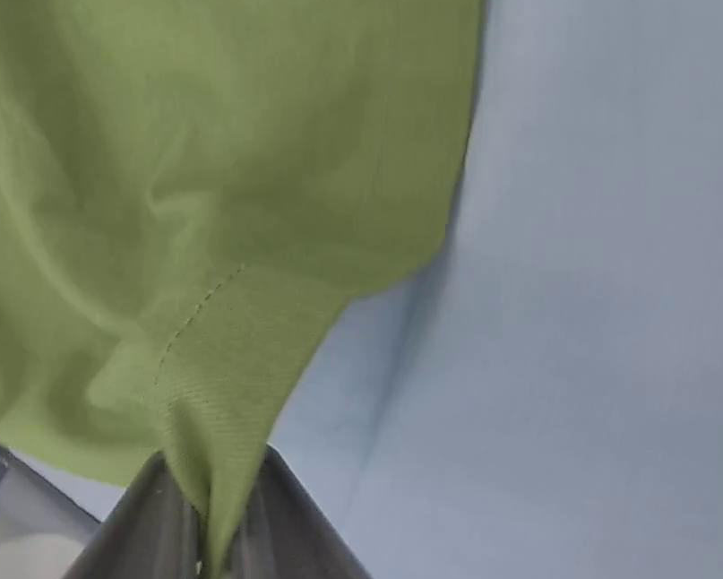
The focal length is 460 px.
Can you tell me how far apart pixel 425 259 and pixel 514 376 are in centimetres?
3.5

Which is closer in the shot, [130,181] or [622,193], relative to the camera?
[622,193]

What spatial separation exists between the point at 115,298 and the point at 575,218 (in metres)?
0.13

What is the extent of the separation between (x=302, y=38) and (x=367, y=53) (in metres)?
0.02

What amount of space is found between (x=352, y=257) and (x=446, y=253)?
0.075ft

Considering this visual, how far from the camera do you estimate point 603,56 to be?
99 millimetres

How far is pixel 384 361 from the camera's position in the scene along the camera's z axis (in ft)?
0.41

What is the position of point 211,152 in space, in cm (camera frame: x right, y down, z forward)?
(-4.3, -4.0, 12.8)

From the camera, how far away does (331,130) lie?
119 millimetres

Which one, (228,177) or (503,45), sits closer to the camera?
(503,45)

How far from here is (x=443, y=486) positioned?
4.87 inches

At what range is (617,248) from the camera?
0.342 feet

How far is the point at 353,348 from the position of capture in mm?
128

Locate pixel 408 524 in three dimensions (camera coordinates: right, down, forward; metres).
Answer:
(0.015, 0.064, 0.128)

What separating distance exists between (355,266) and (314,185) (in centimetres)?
2.5

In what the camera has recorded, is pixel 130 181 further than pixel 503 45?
Yes

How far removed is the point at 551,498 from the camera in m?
0.12

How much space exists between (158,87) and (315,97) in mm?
59

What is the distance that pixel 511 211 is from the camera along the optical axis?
111 mm

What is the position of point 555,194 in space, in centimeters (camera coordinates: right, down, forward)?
(4.5, -2.0, 10.7)

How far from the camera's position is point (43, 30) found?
13.8 centimetres
